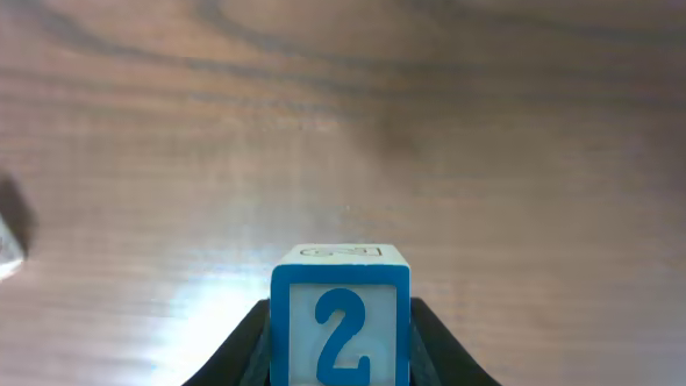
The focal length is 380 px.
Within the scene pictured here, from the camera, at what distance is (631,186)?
176mm

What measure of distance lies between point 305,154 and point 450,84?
2.93 inches

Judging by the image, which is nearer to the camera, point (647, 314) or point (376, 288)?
point (376, 288)

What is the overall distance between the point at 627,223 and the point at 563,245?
0.03 metres

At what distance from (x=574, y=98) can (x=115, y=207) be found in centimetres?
22.4

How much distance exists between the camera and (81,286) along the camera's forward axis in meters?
0.19

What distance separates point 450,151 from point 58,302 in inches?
8.23

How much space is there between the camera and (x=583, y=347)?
7.15 inches

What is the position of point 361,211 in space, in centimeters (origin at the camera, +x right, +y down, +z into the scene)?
(0.8, 0.8, 18.0)

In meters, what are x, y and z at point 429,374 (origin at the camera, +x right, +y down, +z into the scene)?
(0.015, 0.031, 0.064)

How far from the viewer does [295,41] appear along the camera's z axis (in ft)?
0.57

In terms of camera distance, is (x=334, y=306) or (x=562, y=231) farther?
(x=562, y=231)

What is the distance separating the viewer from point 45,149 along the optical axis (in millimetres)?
182

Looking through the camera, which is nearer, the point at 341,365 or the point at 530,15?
the point at 341,365

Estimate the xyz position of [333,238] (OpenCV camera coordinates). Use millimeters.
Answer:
(-5, 22, 181)

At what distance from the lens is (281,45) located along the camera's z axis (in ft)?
0.57

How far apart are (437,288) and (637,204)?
0.10 m

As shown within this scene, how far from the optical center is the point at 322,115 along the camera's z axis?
0.580ft

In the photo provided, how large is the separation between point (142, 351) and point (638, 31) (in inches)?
11.03

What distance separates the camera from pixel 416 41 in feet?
0.57

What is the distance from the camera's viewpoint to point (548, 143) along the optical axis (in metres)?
0.17
